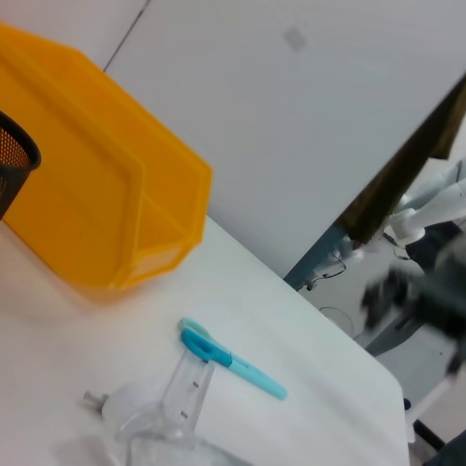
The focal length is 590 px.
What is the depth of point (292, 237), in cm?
87.4
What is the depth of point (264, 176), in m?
0.86
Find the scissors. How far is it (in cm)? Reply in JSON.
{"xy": [196, 337], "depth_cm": 51.7}
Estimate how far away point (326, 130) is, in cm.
82.9
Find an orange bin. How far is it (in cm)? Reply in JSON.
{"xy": [110, 211], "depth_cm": 43.4}
